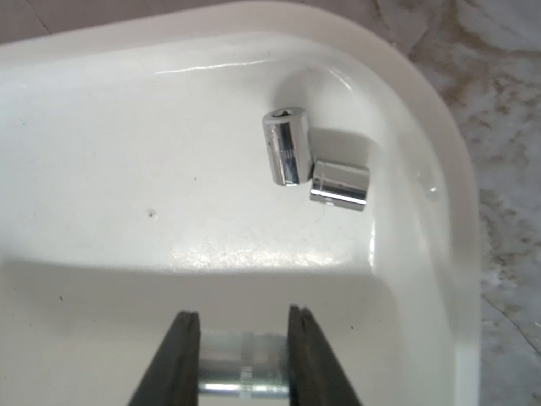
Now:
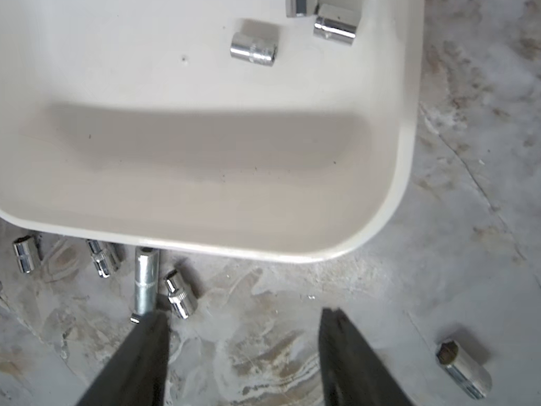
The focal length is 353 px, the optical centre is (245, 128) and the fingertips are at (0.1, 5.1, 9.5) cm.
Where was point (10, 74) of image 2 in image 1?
out of view
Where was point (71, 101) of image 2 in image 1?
[29, 257]
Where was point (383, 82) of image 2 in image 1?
[412, 258]
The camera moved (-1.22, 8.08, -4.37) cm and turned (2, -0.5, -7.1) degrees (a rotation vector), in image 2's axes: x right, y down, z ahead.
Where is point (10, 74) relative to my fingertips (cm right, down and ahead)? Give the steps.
Same point in image 1: out of view, so can't triangulate
Estimated depth ≈ 23.1 cm
Right of the camera ≈ -15.4 cm
Down from the camera ≈ -3.3 cm
Offset = (right, down, depth) − fingertips = (-15.4, -3.3, 23.1) − (0.1, 5.1, 9.5) = (-15.5, -8.4, 13.6) cm
If I closed now, would that point be between the fingertips? no
